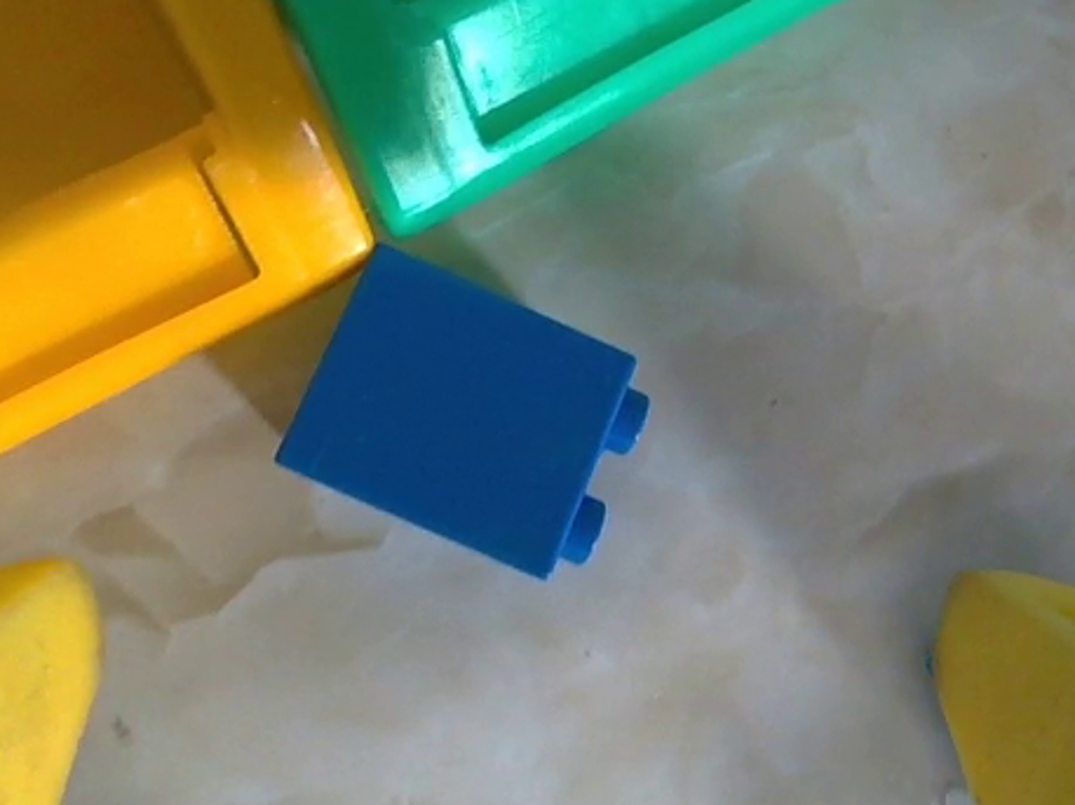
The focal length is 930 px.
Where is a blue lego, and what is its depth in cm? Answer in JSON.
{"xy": [461, 411], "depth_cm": 12.0}
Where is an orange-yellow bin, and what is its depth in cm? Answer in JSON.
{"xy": [59, 170], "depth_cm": 10.7}
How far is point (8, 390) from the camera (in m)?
0.112
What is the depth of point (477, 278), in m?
0.155
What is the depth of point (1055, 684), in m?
0.076
